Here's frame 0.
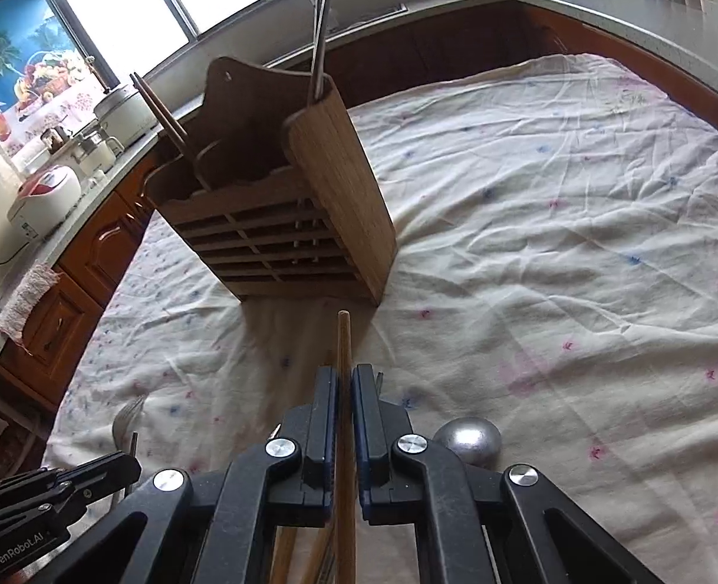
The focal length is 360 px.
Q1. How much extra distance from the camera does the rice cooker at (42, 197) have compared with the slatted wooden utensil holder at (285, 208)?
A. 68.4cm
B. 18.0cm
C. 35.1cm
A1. A

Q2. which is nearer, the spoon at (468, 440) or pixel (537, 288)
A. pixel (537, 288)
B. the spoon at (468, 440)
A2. B

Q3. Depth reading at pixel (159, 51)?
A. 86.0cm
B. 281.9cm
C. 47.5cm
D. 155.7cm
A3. D

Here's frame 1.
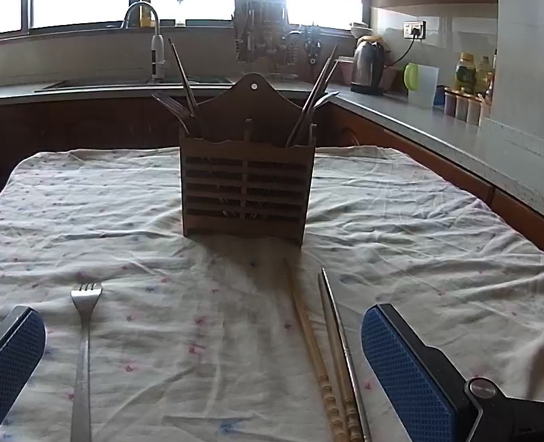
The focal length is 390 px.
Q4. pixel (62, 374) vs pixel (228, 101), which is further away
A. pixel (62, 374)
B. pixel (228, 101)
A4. B

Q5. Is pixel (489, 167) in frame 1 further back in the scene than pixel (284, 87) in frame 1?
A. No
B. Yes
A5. A

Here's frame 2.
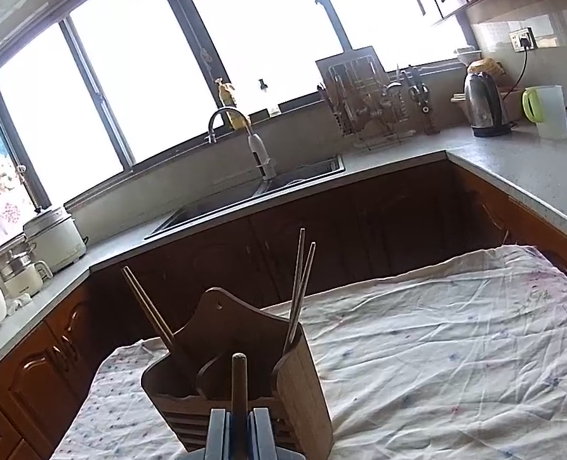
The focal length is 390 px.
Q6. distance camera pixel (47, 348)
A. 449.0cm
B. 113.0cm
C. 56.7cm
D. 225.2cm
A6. B

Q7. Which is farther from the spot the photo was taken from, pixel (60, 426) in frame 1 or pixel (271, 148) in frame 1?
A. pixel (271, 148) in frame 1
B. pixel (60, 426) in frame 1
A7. A

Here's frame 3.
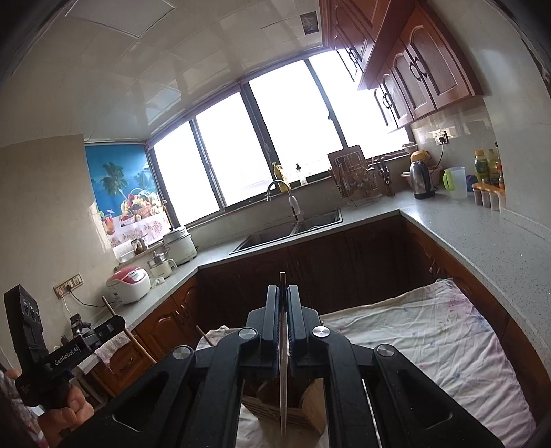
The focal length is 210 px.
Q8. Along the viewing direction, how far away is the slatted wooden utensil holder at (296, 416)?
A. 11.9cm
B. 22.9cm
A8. B

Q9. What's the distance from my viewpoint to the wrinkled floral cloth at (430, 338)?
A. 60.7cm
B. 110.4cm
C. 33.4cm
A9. C

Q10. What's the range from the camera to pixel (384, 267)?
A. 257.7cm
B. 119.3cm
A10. B

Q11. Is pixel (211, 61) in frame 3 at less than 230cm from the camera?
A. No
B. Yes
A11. B

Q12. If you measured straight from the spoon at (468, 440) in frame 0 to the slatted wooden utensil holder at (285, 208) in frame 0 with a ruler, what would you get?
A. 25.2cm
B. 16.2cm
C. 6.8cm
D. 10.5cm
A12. B

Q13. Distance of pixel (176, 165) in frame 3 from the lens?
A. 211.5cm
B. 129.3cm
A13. A

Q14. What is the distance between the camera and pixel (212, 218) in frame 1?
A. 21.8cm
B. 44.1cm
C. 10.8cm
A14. B

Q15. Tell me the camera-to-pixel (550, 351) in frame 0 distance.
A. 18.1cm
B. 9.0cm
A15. A

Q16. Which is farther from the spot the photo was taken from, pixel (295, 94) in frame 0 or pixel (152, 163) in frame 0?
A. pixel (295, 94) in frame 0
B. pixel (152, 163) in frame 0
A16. B

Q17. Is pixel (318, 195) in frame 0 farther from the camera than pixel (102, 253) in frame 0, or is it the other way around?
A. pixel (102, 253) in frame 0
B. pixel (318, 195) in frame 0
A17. A

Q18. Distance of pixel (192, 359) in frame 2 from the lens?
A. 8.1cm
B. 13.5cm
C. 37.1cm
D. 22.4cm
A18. C

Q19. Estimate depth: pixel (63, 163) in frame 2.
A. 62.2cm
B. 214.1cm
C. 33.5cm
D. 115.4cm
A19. B

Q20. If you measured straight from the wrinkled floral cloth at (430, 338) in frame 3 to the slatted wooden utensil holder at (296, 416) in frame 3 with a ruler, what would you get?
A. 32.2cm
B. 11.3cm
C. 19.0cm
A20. A

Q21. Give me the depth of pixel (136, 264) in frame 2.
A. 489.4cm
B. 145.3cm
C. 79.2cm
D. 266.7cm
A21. B

